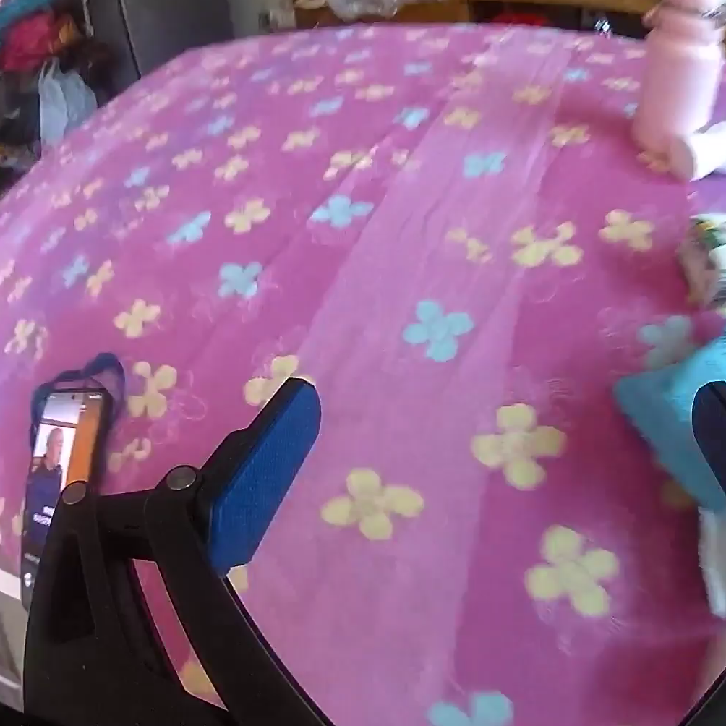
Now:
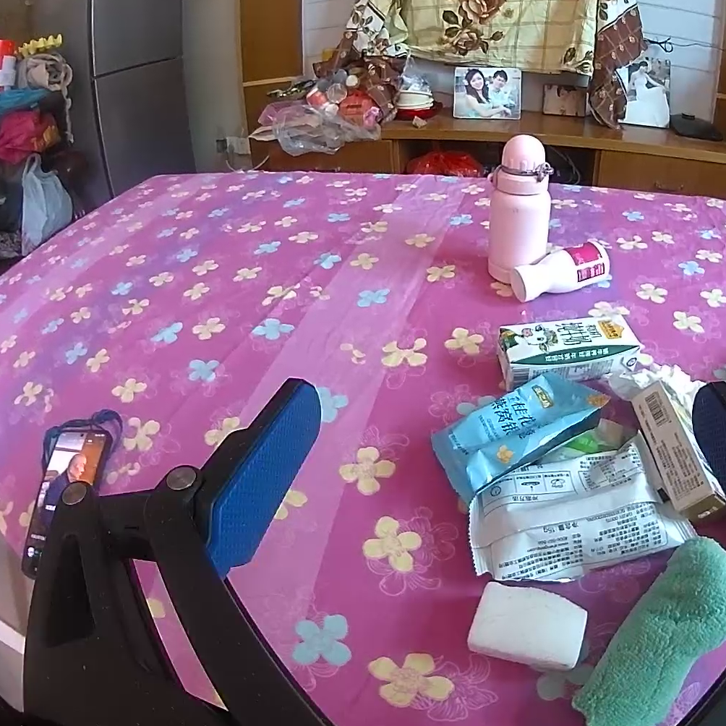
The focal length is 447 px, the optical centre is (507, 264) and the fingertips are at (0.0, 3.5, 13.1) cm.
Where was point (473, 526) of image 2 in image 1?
[707, 539]
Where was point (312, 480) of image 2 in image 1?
[427, 467]
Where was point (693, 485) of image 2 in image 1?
out of view
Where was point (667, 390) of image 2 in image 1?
out of view
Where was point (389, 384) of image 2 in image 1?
[533, 295]
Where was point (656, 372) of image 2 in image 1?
out of view
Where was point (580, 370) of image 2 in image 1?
out of view
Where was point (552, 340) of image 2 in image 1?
out of view
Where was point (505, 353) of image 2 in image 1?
[702, 255]
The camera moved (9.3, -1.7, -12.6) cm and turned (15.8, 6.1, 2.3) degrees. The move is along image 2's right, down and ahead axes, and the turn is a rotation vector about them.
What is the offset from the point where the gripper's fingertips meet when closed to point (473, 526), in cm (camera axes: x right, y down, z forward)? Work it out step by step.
Same point in image 1: (707, 539)
Lens distortion: too large to triangulate
Depth by eye ≈ 23.7 cm
Right of the camera ≈ -2.1 cm
Down from the camera ≈ 15.8 cm
From the fingertips = (right, down, depth) - fingertips = (-2.1, 15.8, 23.7) - (0.0, 3.5, 13.1) = (-2.1, 12.3, 10.6) cm
Would the fingertips close on that exact spot? no
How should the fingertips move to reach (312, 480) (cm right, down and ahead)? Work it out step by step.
Same point in image 1: (427, 467)
Lens distortion: too large to triangulate
Depth by eye ≈ 27.3 cm
Right of the camera ≈ -14.1 cm
Down from the camera ≈ 15.6 cm
From the fingertips = (right, down, depth) - fingertips = (-14.1, 15.6, 27.3) - (0.0, 3.5, 13.1) = (-14.1, 12.1, 14.2) cm
Would the fingertips close on that exact spot? no
